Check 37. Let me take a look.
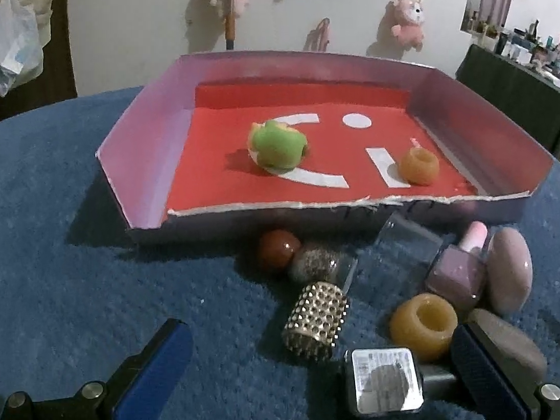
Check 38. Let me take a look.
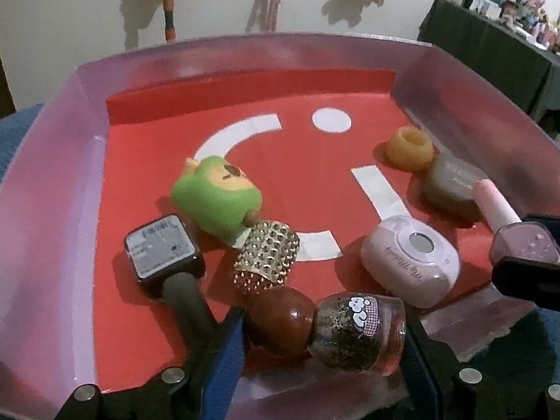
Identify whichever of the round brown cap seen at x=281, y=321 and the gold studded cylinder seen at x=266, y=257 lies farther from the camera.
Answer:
The gold studded cylinder.
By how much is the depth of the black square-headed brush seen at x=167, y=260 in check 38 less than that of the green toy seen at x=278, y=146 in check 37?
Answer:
10.2 centimeters.
